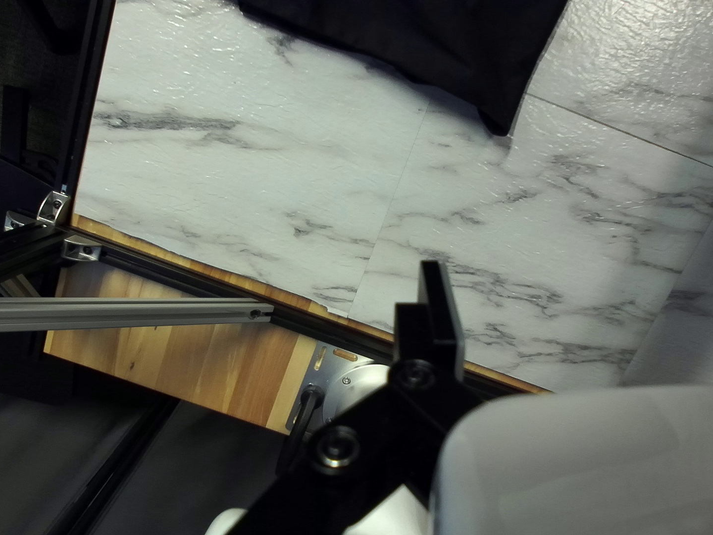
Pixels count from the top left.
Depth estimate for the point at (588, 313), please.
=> 0.551 m
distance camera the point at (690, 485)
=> 0.064 m
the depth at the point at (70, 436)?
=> 0.952 m
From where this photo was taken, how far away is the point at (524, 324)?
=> 0.559 m
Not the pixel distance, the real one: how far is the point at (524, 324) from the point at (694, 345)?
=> 0.185 m
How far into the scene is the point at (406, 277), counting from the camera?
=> 0.552 m
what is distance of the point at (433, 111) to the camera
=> 0.503 m
